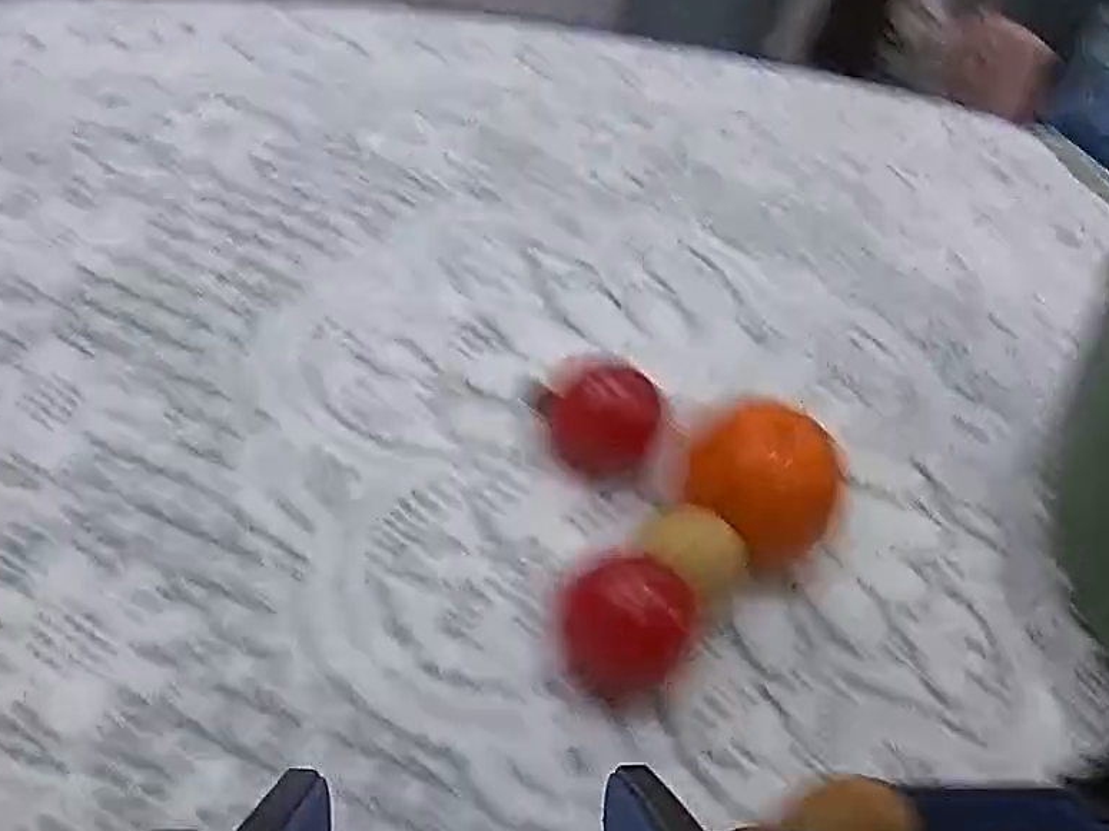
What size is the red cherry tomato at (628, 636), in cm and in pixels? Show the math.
Real span ≈ 3.1 cm
Endpoints: (628, 554), (628, 698)
Span in pixels = 698 − 554 = 144 px
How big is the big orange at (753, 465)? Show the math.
Real span ≈ 3.8 cm
Endpoints: (710, 424), (824, 531)
Span in pixels = √((824 − 710)² + (531 − 424)²) = 156 px
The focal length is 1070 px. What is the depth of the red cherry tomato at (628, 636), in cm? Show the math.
Distance = focal length × real span ÷ span in pixels = 1070 × 3.1 ÷ 144 = 23.0 cm
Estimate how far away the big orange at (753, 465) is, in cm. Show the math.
Distance = focal length × real span ÷ span in pixels = 1070 × 3.8 ÷ 156 = 26.1 cm
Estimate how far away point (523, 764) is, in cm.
21.7
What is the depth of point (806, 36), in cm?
183.8
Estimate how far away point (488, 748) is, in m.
0.217
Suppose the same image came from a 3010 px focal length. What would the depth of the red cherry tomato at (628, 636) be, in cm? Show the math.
Distance = focal length × real span ÷ span in pixels = 3010 × 3.1 ÷ 144 = 64.8 cm
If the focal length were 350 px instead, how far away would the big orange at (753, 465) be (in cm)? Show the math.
Distance = focal length × real span ÷ span in pixels = 350 × 3.8 ÷ 156 = 8.5 cm
